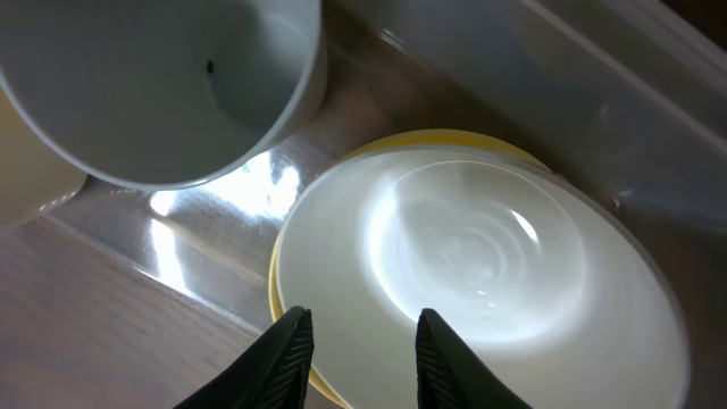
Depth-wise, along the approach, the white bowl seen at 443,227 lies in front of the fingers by 0.080 metres.
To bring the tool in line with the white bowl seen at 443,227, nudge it right.
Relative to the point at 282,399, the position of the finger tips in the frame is higher.
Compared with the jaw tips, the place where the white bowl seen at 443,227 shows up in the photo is higher.
